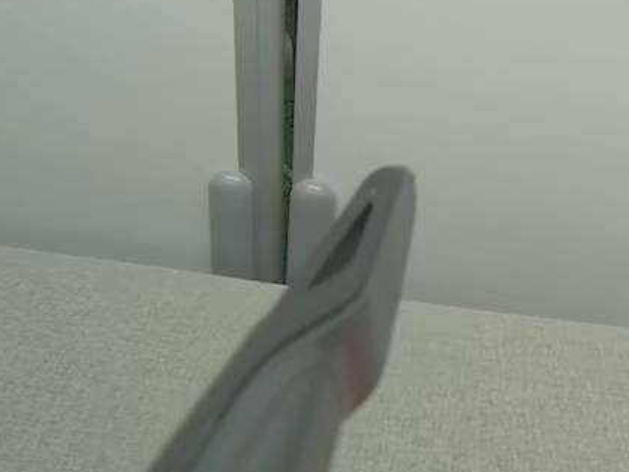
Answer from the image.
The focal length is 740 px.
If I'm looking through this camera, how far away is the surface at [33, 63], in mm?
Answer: 700
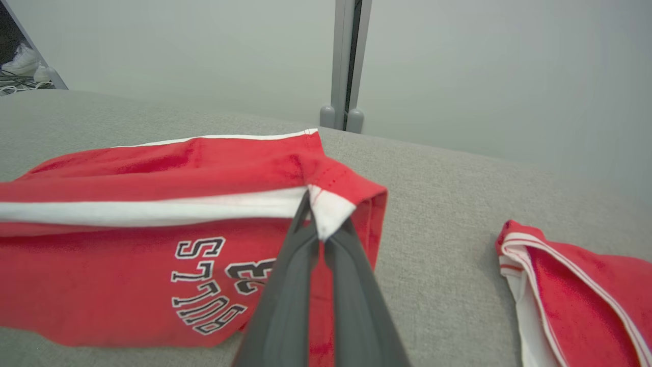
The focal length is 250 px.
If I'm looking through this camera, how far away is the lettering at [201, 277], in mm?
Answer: 117
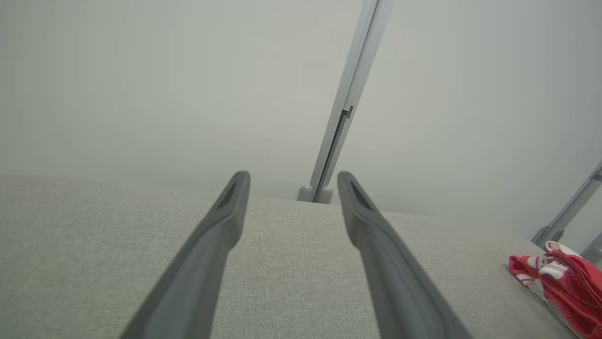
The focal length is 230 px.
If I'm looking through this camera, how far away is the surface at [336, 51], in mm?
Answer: 573
